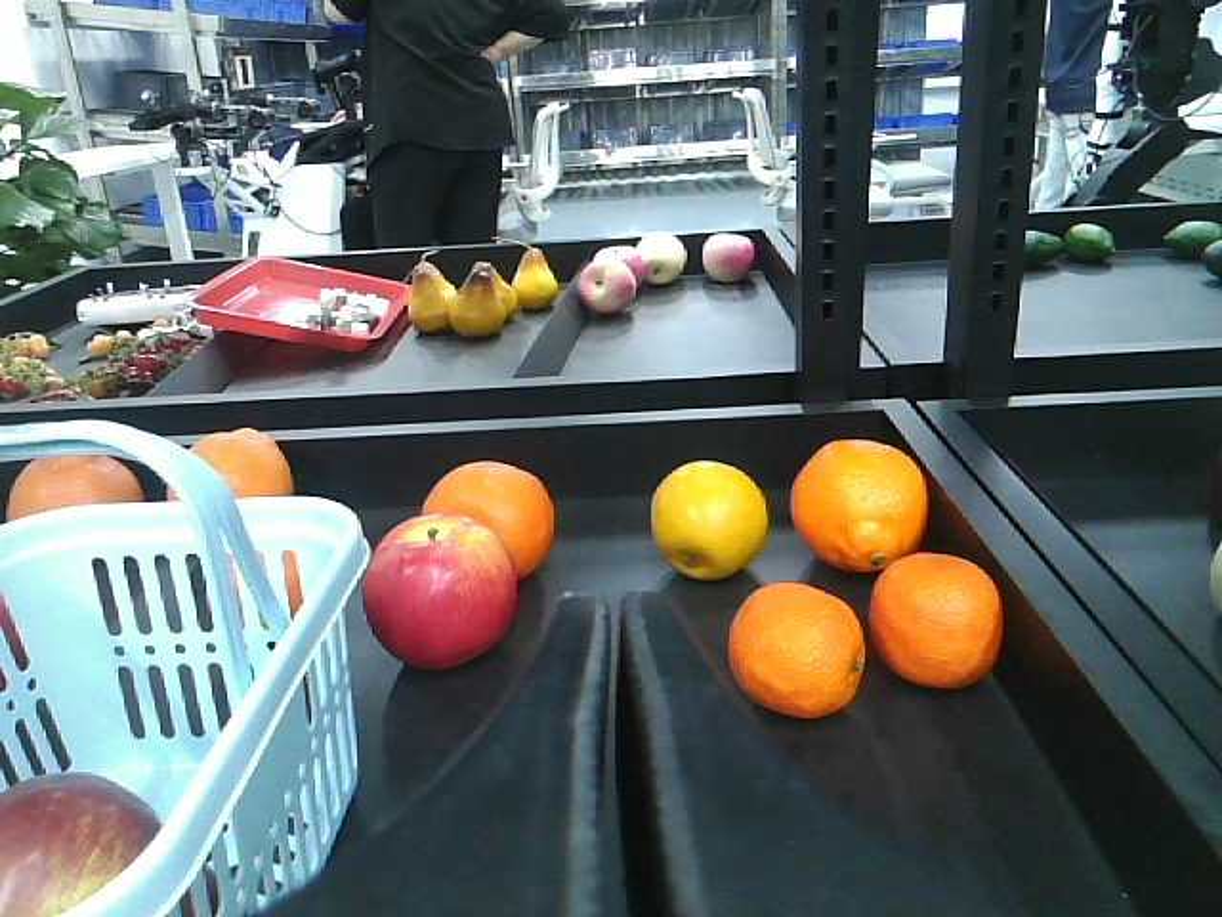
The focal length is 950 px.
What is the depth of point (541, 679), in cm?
9.4
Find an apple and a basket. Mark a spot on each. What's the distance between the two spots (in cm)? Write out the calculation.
Apple: pixel (440, 587), depth ≈ 56.8 cm
Basket: pixel (159, 673), depth ≈ 52.1 cm
Gap across the image ≈ 14.8 cm
Depth gap = 56.8 - 52.1 = 4.7 cm
Straight-line distance = √(gap across the image² + depth gap²) = √(14.8² + 4.7²) = 15.5 cm
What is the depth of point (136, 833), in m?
0.300
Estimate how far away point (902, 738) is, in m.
0.514
